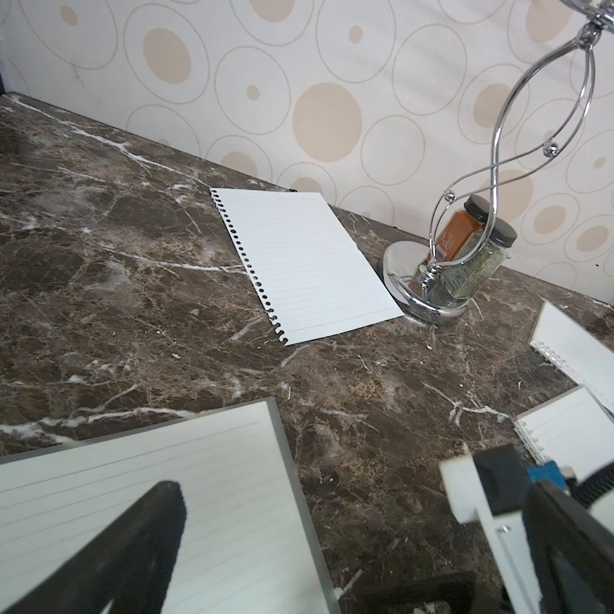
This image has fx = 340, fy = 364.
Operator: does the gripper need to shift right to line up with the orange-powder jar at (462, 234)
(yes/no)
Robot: yes
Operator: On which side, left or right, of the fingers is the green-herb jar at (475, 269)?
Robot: I'm going with right.
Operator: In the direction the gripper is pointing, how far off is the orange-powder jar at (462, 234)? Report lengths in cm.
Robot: The orange-powder jar at (462, 234): 39.5cm.
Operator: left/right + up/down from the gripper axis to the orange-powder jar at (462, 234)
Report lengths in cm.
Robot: Shift 15.1cm to the right and 4.1cm down.
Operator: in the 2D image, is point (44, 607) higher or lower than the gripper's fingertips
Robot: Point (44, 607) is lower in the 2D image.
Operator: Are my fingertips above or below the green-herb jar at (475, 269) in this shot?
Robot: The fingertips appear below the green-herb jar at (475, 269) in the shot.
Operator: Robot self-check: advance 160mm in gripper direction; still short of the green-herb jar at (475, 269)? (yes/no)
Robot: yes
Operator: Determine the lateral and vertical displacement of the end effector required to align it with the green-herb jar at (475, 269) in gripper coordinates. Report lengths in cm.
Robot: Go 16.2cm to the right and 7.4cm down.
